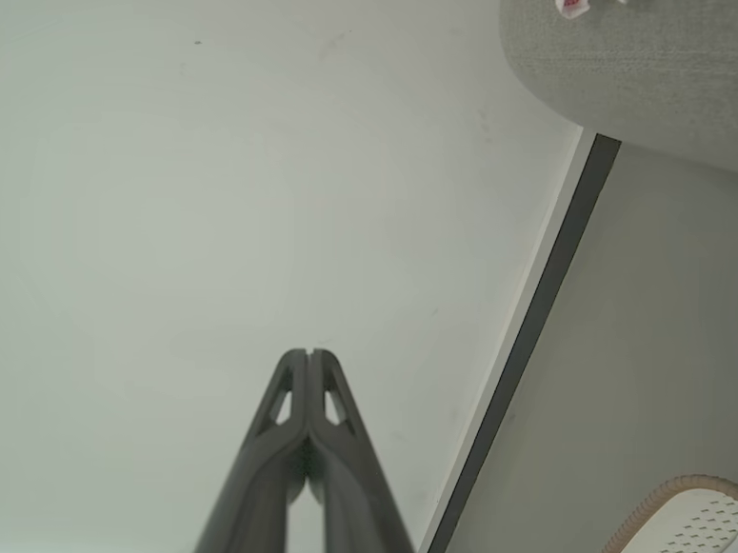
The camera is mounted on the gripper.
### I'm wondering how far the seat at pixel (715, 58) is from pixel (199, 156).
Close to 0.558 metres.

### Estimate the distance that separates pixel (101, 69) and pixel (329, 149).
Close to 0.300 metres.

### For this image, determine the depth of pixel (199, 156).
Depth: 0.624 metres.

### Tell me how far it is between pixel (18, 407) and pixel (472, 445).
Somewhere around 0.847 metres.

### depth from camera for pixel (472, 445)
The camera is 0.912 metres from pixel (472, 445).

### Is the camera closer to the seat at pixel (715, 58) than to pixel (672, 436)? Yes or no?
Yes

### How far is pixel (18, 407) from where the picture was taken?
Maybe 0.718 metres.

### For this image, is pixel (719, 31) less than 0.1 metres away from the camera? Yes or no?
No

